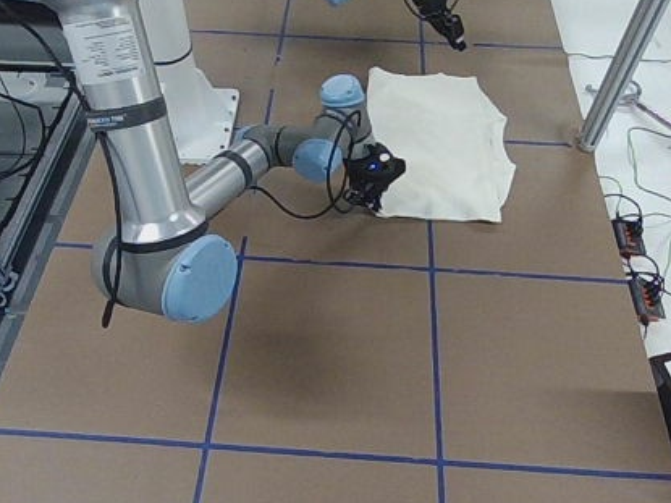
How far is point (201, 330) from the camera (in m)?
1.16
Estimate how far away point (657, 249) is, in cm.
140.2
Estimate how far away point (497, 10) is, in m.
1.80
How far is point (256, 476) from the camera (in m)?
1.00
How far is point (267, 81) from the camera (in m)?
1.60
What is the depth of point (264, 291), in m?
1.21
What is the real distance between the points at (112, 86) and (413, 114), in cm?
99.1
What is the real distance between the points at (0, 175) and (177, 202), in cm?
206.3
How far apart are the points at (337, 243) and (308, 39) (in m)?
0.75
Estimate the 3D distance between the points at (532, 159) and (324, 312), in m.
0.67
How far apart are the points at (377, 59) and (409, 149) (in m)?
0.38
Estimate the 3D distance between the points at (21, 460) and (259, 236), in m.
0.61
